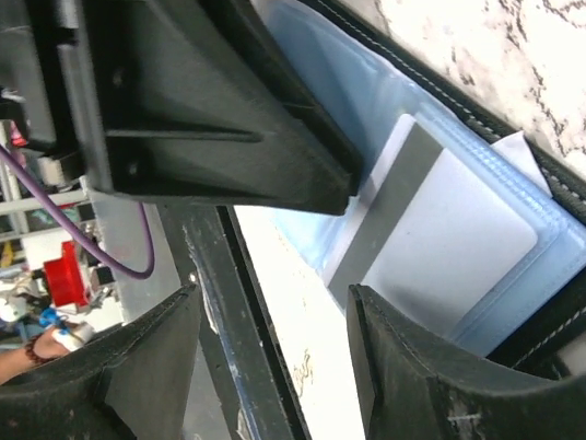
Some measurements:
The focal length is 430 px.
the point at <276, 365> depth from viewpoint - 0.285 metres
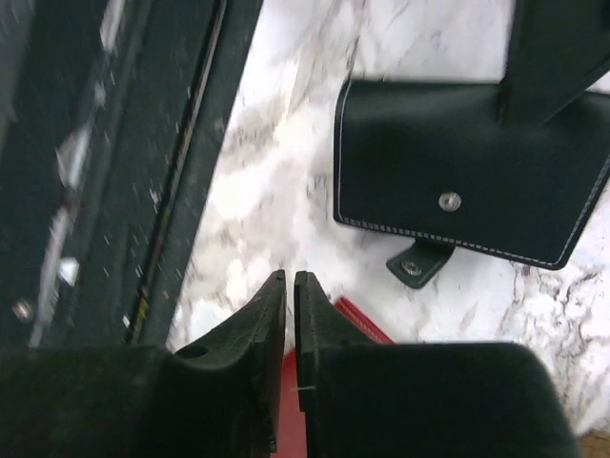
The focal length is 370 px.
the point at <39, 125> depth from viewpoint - 0.259 metres
